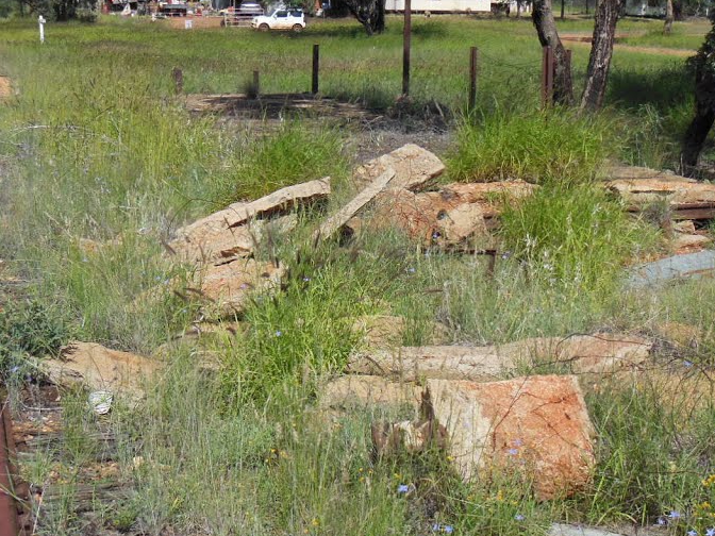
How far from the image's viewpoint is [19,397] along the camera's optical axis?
5119mm

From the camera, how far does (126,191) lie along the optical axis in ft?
28.8

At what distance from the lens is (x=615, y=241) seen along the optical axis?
8.08 m

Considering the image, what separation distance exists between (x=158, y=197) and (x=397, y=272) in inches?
98.3

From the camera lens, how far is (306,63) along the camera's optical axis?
1261 inches

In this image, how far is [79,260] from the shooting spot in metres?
6.73

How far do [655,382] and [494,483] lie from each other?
143cm

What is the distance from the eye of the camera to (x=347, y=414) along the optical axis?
469cm

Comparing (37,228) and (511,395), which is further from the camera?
(37,228)

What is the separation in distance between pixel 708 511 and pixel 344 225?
430cm

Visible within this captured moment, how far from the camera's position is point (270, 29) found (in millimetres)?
67278

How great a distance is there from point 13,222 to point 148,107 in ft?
15.2

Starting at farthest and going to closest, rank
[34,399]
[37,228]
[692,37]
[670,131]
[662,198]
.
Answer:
[692,37]
[670,131]
[662,198]
[37,228]
[34,399]

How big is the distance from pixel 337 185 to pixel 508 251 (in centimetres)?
177

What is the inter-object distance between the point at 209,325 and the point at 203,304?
0.66 feet

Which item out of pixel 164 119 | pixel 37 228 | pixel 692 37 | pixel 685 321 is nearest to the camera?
pixel 685 321

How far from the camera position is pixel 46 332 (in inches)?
215

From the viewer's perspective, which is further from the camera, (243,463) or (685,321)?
(685,321)

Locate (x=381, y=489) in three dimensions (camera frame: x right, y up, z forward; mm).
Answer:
(89, -823, 3686)

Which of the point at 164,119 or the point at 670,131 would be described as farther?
the point at 670,131

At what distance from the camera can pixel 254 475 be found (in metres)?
4.17

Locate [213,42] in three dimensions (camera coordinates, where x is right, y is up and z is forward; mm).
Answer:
(-6734, 10566, 46793)

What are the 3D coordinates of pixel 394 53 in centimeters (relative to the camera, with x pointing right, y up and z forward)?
(139, 812, 3782)
